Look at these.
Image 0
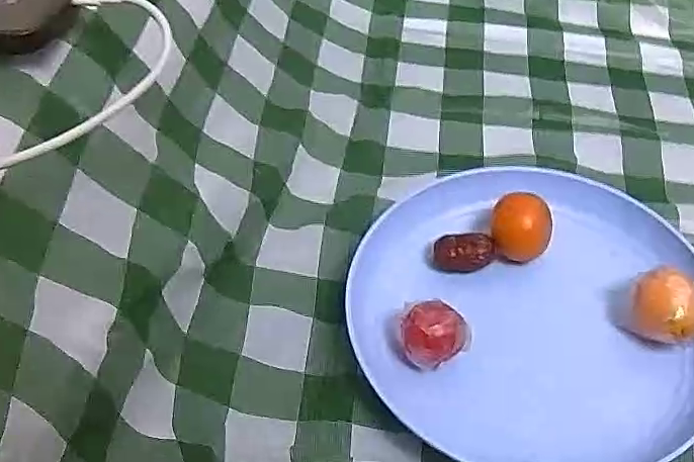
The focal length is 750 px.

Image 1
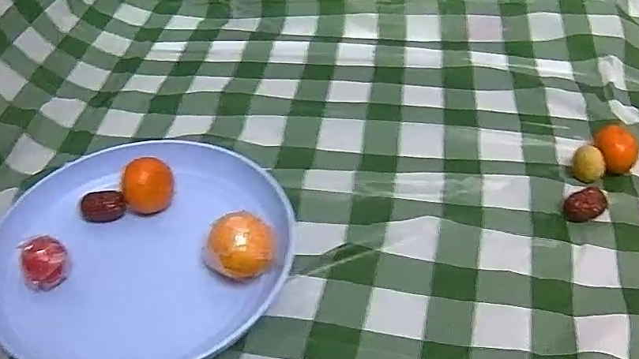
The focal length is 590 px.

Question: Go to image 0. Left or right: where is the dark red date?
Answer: right

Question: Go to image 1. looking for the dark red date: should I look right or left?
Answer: left

